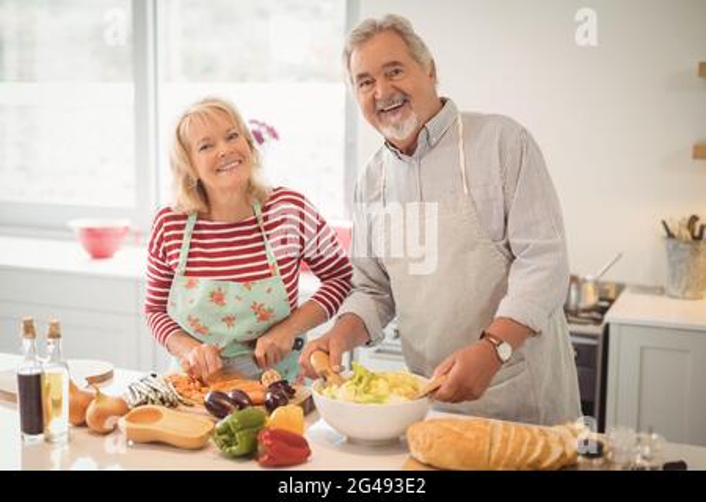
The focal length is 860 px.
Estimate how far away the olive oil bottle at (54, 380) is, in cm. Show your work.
Endpoints: (57, 320), (56, 442)
Real span: about 20.8 cm
Span in the image = sqrt((57 - 56)^2 + (442 - 320)^2) = 122 px
Distance from the camera = focal length * real span / span in the image = 860 * 20.8 / 122 = 146.6 cm
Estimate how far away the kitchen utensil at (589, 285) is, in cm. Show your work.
Endpoints: (623, 253), (566, 311)
Real span: about 27.7 cm
Span in the image = sqrt((623 - 566)^2 + (311 - 253)^2) = 81 px
Distance from the camera = focal length * real span / span in the image = 860 * 27.7 / 81 = 294.1 cm
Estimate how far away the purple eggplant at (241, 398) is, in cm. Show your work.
Endpoints: (233, 389), (245, 408)
Real span: about 4.0 cm
Span in the image = sqrt((245 - 233)^2 + (408 - 389)^2) = 22 px
Distance from the camera = focal length * real span / span in the image = 860 * 4.0 / 22 = 156.4 cm
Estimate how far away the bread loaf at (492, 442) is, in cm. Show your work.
Endpoints: (406, 441), (577, 441)
Real span: about 26.2 cm
Span in the image = 577 - 406 = 171 px
Distance from the camera = focal length * real span / span in the image = 860 * 26.2 / 171 = 131.8 cm
